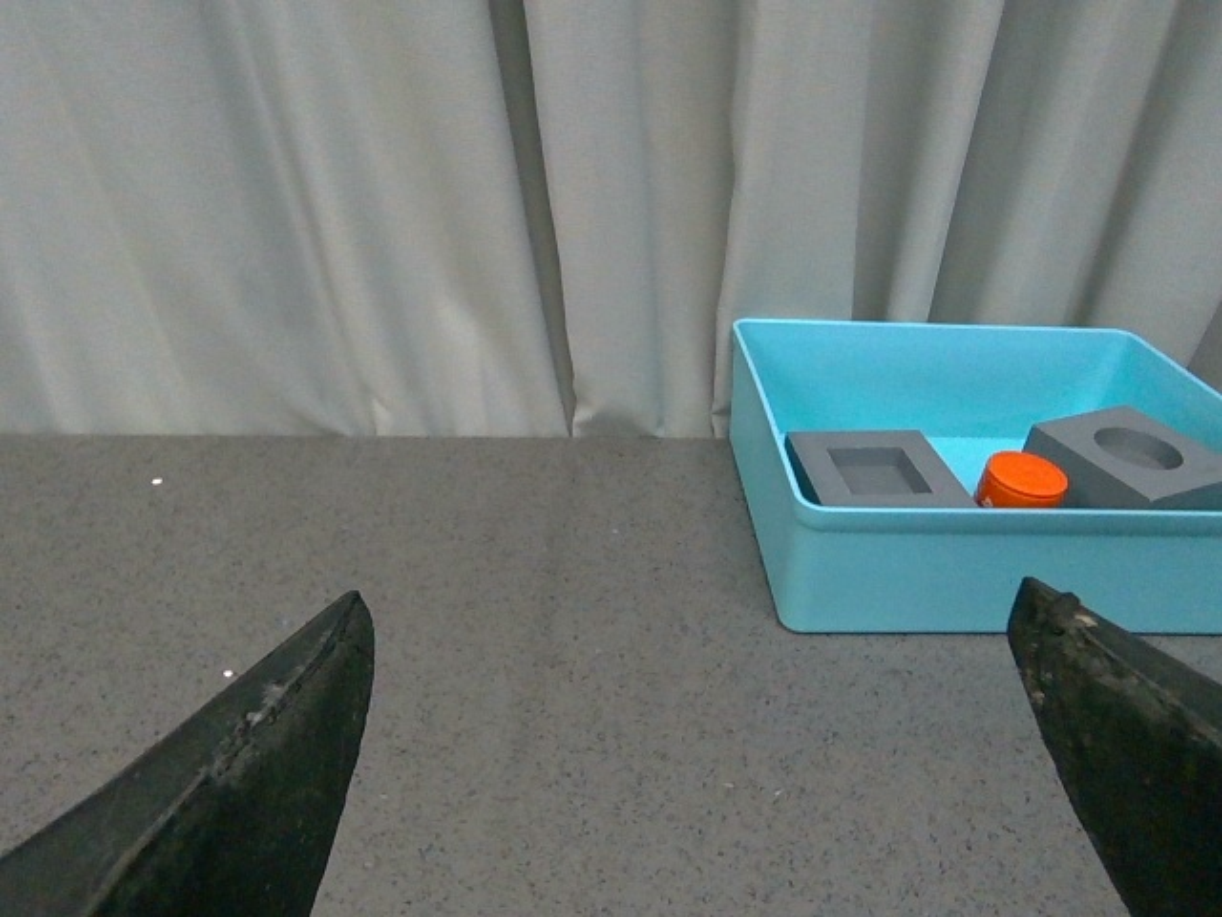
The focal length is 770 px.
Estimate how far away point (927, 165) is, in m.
0.523
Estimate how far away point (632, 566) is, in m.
0.506
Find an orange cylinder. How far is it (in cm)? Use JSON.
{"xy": [1020, 478], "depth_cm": 47.5}
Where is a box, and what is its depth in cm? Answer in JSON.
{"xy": [850, 568], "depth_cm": 42.0}
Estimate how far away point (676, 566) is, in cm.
50.7
